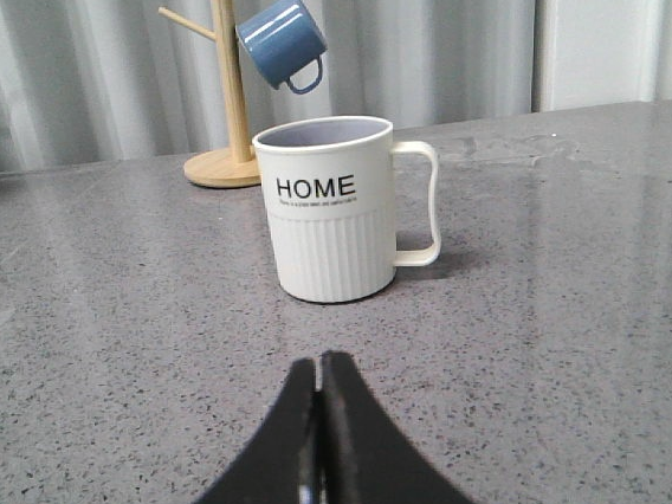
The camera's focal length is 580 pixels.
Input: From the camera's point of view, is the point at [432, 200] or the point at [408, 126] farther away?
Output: point at [408, 126]
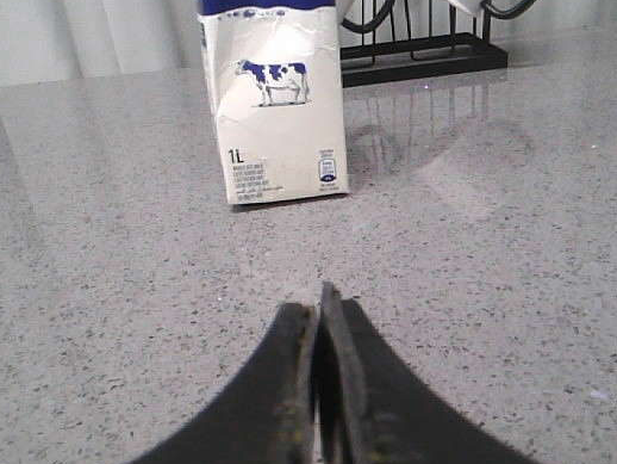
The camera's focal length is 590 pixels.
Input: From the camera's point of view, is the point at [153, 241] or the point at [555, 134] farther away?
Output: point at [555, 134]
